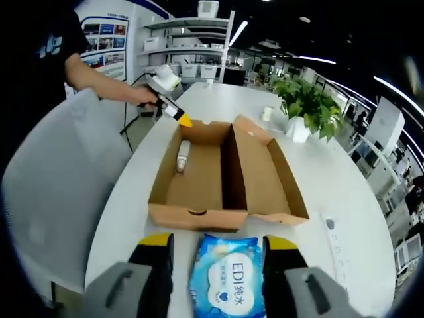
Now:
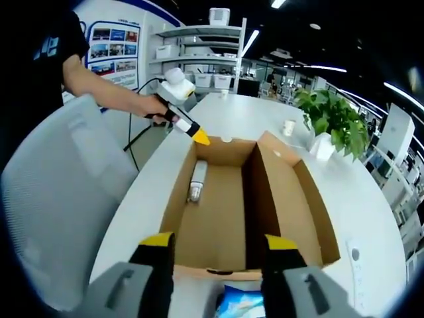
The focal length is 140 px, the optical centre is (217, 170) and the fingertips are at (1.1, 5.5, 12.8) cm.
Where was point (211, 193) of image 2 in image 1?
[194, 166]
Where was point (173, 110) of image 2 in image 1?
[162, 99]
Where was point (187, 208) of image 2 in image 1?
[173, 177]
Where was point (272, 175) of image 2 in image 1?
[243, 151]
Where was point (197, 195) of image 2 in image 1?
[182, 166]
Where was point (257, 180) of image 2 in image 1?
[232, 155]
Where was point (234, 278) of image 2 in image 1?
[212, 226]
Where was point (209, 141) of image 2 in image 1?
[191, 124]
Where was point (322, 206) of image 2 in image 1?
[291, 177]
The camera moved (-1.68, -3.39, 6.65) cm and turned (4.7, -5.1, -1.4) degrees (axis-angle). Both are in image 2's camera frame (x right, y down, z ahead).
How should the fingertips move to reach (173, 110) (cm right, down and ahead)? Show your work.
Match in image 1: (162, 99)
Lens distortion: too large to triangulate
Depth ≈ 27.9 cm
Right of the camera ≈ -9.8 cm
Down from the camera ≈ -13.4 cm
From the fingertips = (right, down, depth) - fingertips = (-9.8, -13.4, 27.9) - (1.1, 5.5, 12.8) = (-10.9, -18.9, 15.1) cm
Is that point where the fingertips would close? no
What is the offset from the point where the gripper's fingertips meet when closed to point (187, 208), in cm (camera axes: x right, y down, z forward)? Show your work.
Match in image 1: (173, 177)
Lens distortion: small
Without the rotation = (173, 177) rotated by (-4.7, 5.1, 1.4) degrees = (186, 187)
Parallax in y = 187 - 208 = -21 px
Pixels from centre = 187 - 170 = 17 px
Depth = (focal length * move down - pixels from centre * move ahead) / parallax = (140 * (-3.39) - 17 * 6.65) / (-21) = (-474.6 - 113.05) / (-21) = -587.65 / (-21) = 28.0 cm
Right of the camera ≈ -6.4 cm
Down from the camera ≈ 7.9 cm
From the fingertips = (right, down, depth) - fingertips = (-6.4, 7.9, 28.0) - (1.1, 5.5, 12.8) = (-7.5, 2.4, 15.2) cm
Is that point where the fingertips would close? no
